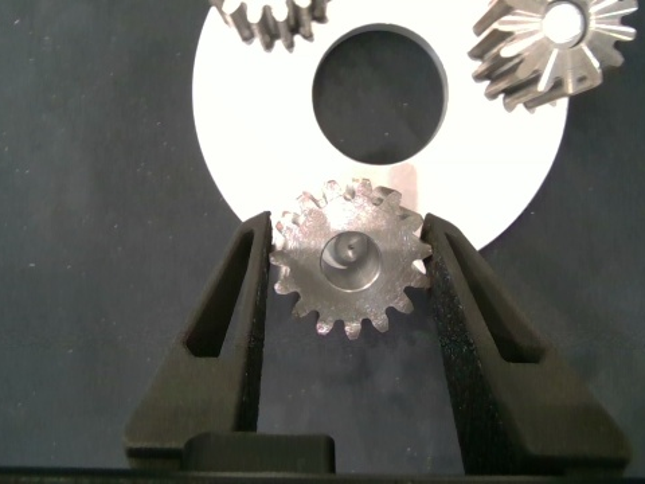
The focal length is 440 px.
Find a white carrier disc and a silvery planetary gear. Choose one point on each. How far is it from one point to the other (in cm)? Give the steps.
White carrier disc: pixel (500, 160), depth ~ 16.5 cm
Silvery planetary gear: pixel (348, 262), depth ~ 11.5 cm
Gap in the image plane ~ 7.2 cm
Depth gap = 16.5 - 11.5 = 5.0 cm
Straight-line distance = sqrt(gap in the image plane**2 + depth gap**2) = sqrt(7.2**2 + 5.0**2) = 8.8 cm
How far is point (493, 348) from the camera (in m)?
0.08
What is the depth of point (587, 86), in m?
0.12
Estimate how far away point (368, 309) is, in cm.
11.5
